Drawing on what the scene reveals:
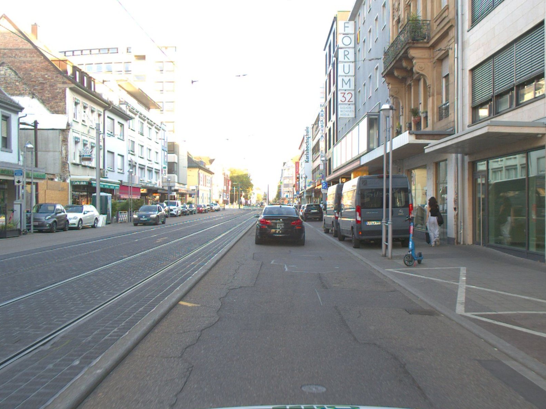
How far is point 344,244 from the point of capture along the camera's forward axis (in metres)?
21.8

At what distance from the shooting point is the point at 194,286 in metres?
9.89

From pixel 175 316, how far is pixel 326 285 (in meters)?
4.05

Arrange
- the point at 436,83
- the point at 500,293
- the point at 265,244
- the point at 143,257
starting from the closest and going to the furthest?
the point at 500,293, the point at 143,257, the point at 265,244, the point at 436,83

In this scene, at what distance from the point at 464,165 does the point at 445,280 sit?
9.14m

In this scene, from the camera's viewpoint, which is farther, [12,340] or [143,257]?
[143,257]

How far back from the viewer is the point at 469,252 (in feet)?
54.7

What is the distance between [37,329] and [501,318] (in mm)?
6145

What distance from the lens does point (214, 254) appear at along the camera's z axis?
1619cm

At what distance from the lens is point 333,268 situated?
13868 mm

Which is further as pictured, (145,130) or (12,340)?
(145,130)

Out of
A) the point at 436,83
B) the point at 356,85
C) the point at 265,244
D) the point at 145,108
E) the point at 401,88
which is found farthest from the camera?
the point at 145,108

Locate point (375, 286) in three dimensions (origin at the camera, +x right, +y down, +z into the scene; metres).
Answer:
(2.05, 1.56, 11.03)

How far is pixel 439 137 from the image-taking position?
20.2m

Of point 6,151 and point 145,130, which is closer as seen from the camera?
point 6,151

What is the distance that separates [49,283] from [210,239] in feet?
42.5

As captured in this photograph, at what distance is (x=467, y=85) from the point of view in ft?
63.0

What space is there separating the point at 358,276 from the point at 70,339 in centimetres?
767

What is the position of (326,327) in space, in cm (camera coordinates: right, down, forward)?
(69, 152, 714)

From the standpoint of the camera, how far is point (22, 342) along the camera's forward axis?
235 inches

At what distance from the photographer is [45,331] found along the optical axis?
253 inches

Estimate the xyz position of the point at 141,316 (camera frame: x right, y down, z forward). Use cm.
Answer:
(-169, 138, 715)

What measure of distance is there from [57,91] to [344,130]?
25.4m
